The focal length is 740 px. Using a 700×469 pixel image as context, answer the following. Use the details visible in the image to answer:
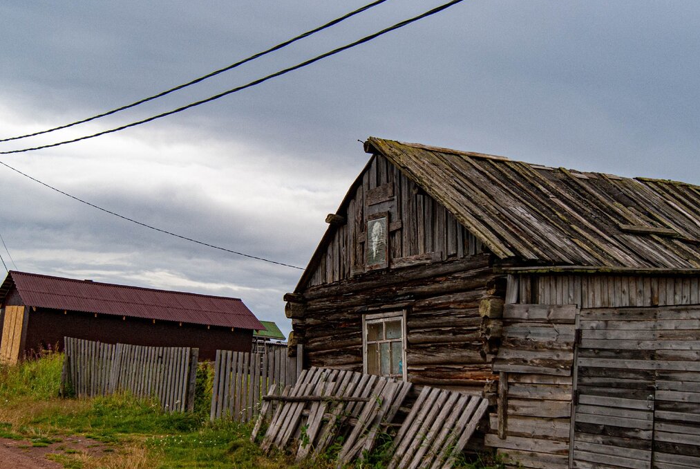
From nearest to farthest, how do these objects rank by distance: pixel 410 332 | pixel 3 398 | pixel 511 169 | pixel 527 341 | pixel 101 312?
pixel 527 341, pixel 410 332, pixel 511 169, pixel 3 398, pixel 101 312

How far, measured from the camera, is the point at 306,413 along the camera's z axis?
12400mm

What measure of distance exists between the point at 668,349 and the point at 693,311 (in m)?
0.53

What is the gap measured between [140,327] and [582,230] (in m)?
24.9

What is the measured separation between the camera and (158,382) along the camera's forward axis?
18452mm

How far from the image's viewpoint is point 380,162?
1467 centimetres

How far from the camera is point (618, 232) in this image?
44.5 feet

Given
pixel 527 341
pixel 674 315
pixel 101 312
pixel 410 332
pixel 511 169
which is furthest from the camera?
pixel 101 312

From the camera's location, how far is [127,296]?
3499 cm

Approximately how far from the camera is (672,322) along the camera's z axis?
8.56m

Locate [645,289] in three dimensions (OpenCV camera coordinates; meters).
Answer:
(3.65, 0.68, 9.09)

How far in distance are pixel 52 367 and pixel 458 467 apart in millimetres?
15201

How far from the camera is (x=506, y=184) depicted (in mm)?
14656

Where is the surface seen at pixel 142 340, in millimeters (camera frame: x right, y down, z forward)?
(-9274, 4754, 33422)

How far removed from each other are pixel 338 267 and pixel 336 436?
446 centimetres

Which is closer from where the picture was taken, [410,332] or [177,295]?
[410,332]

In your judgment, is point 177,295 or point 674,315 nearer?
point 674,315

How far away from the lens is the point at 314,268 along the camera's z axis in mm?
16140

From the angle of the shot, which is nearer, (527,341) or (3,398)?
(527,341)

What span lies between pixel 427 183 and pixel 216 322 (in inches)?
993

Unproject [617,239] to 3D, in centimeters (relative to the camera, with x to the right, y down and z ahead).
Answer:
(475, 9, 1305)

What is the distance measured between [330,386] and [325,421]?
64cm

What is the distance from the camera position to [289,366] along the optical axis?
15.7 meters
